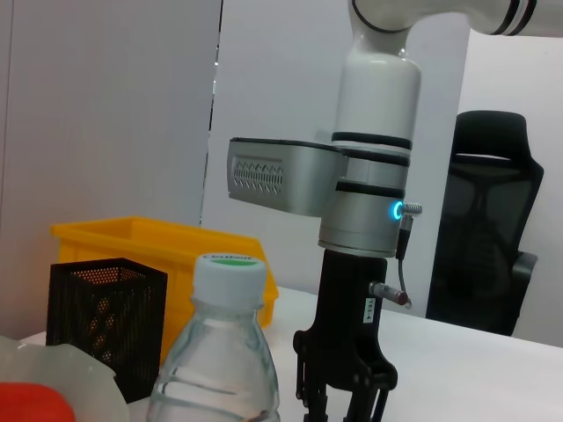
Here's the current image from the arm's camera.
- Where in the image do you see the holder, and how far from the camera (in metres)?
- <106, 316>, 0.427 m
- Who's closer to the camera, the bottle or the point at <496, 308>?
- The bottle
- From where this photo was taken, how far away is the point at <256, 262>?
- 0.243 m
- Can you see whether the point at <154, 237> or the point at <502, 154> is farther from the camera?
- The point at <502, 154>
